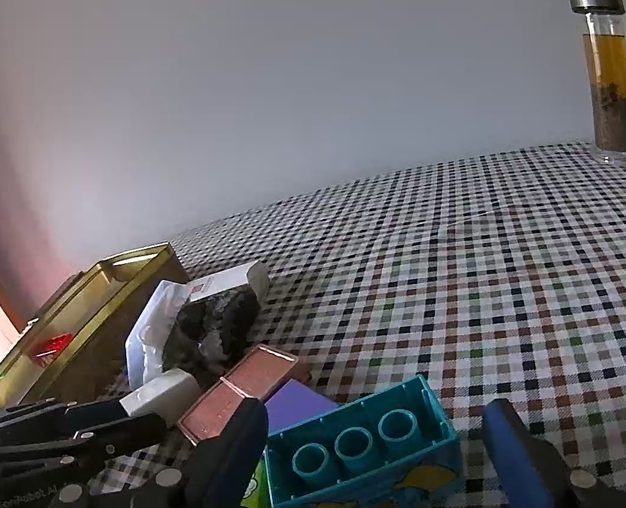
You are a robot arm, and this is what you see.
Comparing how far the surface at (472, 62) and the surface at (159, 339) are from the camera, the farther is the surface at (472, 62).
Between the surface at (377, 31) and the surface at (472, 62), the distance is 12.2 centimeters.
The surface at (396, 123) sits 44.2 centimeters from the camera.
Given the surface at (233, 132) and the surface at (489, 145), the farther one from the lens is the surface at (233, 132).
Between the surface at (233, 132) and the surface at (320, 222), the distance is 21.9 centimeters.
